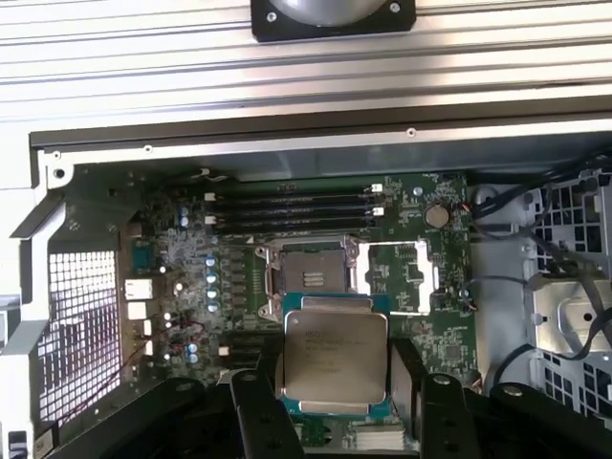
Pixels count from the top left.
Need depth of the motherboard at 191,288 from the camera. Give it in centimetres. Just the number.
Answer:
35
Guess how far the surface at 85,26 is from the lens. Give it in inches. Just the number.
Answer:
15
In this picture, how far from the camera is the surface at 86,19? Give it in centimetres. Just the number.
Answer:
38
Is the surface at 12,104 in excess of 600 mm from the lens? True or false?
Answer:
False
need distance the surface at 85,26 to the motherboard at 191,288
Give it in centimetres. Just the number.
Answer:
29
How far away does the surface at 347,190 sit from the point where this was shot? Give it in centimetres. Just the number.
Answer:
34
